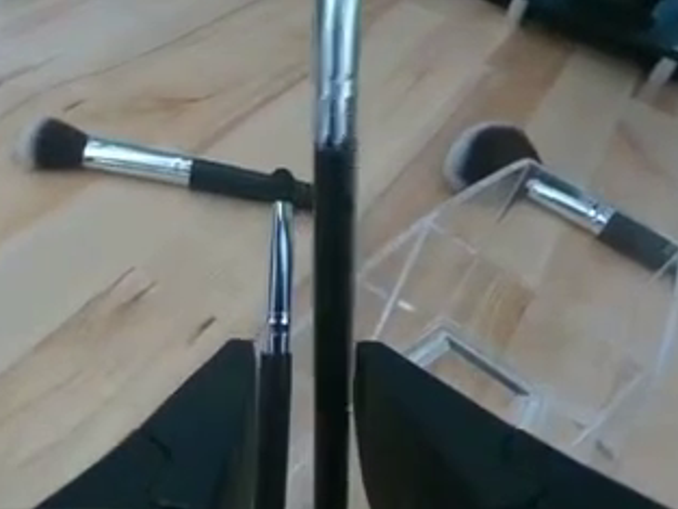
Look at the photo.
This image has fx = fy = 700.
the spot at pixel column 196, row 447 depth from viewpoint (centimetres): 6.9
measured depth of the spot at pixel column 557, row 416 (centimetres): 27.0
the spot at pixel column 20, row 228 range from camera (centimetres): 26.1
the spot at pixel column 165, row 358-the spot at pixel column 503, row 20 closer to camera: spot at pixel column 165, row 358
